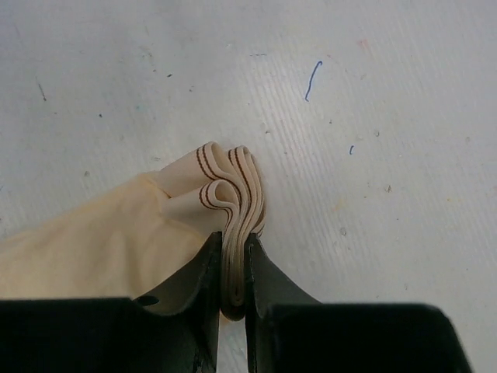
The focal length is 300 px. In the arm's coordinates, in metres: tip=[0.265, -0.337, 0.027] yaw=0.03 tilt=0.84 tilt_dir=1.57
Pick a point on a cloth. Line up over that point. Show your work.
Cloth: at (119, 244)
Spot straight below the gripper: (236, 239)
Offset right in the image ≈ -0.057 m
Offset up in the image ≈ -0.003 m
Image right, in the arm's axes = (cos(yaw), sin(yaw)) = (cos(0.03), sin(0.03)) = (1.000, 0.030)
Image up, in the arm's axes = (-sin(yaw), cos(yaw)) = (-0.030, 1.000)
Move = offset right · image right + offset up · image up = -0.057 · (1.000, 0.030) + (-0.003) · (-0.030, 1.000) = (-0.057, -0.005) m
Target = tip + move = (0.265, -0.337) + (-0.057, -0.005) = (0.208, -0.342) m
Distance to move = √((-0.057)² + (-0.005)²) = 0.057 m
Lined up before moving (within 0.02 m)? 0.057 ≥ 0.02, so no
